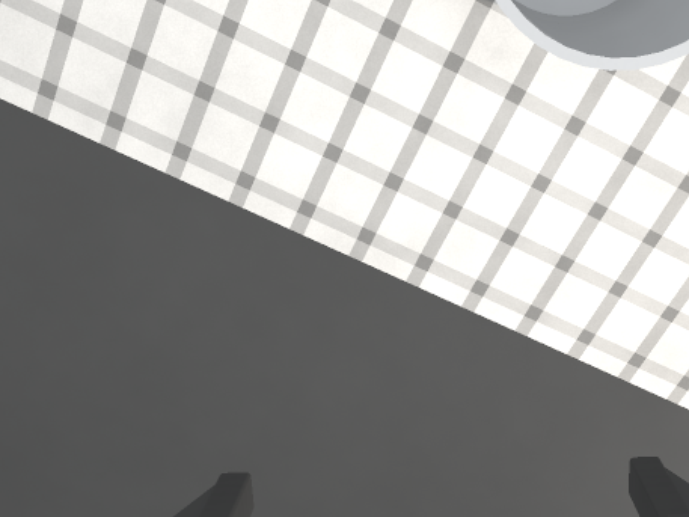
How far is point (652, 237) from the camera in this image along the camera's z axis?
282mm

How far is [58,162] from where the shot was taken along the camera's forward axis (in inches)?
12.03

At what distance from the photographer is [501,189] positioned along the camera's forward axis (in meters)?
0.283

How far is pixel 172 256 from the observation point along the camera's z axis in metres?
0.316

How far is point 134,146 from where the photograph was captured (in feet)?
0.977

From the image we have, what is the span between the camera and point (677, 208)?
0.275m

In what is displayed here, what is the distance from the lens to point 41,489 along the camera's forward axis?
0.380m

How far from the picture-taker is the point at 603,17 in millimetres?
228

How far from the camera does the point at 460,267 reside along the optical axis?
0.300m
